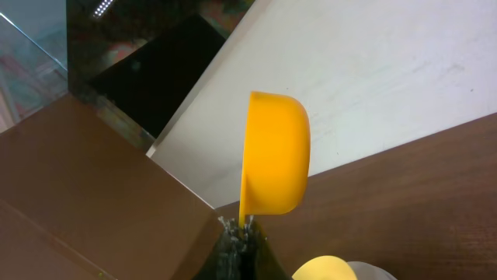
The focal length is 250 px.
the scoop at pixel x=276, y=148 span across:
3 centimeters.
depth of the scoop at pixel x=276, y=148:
10 centimeters.
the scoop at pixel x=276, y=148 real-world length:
5 centimeters.
